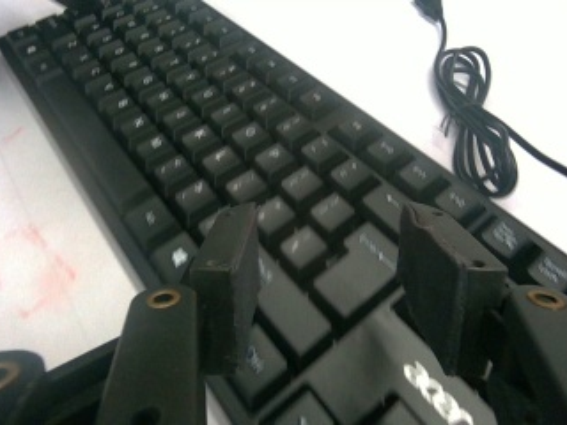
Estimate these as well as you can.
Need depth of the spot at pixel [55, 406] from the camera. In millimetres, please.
60 mm or so.
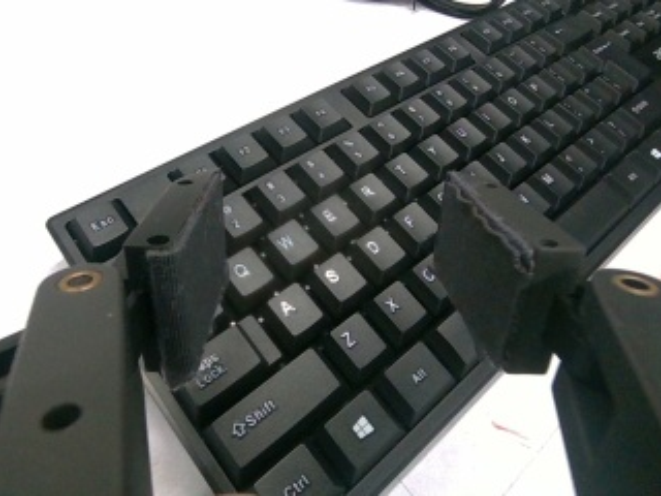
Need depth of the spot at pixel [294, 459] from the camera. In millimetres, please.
118 mm or so.
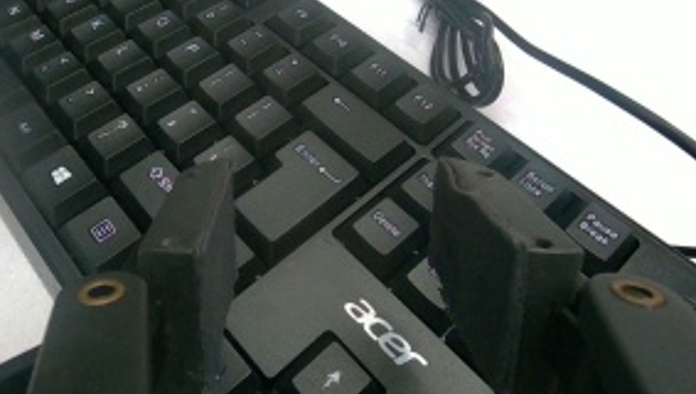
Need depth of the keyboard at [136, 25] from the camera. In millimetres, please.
180 mm or so.
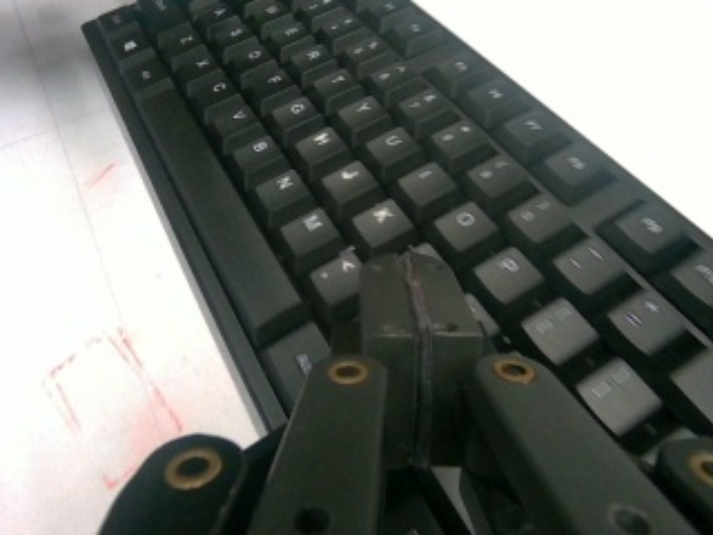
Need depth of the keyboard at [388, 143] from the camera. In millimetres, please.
156 mm or so.
